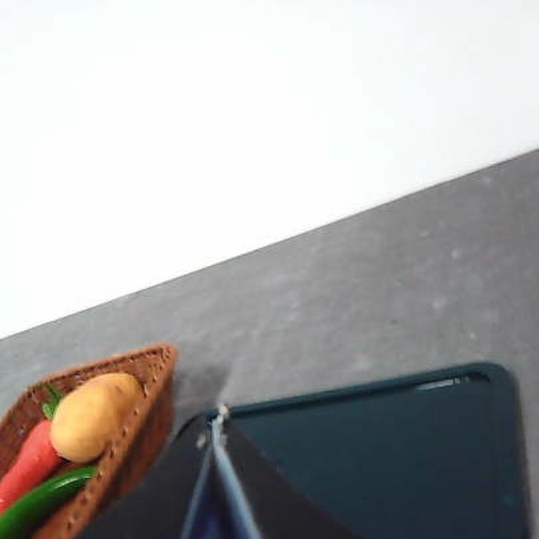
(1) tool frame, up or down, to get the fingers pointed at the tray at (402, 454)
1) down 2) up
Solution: 1
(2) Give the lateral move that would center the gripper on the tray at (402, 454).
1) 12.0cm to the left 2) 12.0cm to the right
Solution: 2
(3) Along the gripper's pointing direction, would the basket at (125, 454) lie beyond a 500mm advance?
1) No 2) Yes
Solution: 1
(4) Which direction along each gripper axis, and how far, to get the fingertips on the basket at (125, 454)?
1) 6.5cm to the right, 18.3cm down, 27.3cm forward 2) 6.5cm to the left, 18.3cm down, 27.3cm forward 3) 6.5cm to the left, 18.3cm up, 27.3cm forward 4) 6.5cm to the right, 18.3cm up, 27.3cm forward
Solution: 2
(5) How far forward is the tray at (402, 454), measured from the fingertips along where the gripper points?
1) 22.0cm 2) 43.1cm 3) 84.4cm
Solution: 1
